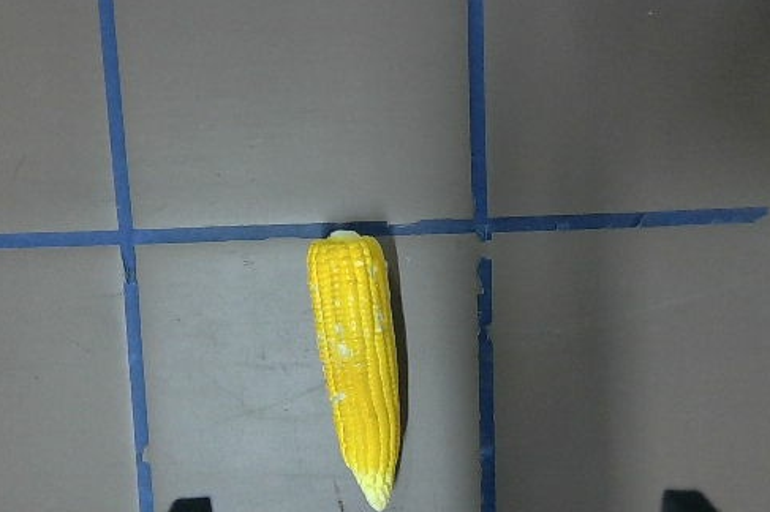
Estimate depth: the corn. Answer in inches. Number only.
17.6
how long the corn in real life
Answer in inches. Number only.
7.3
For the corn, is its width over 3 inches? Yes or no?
No.
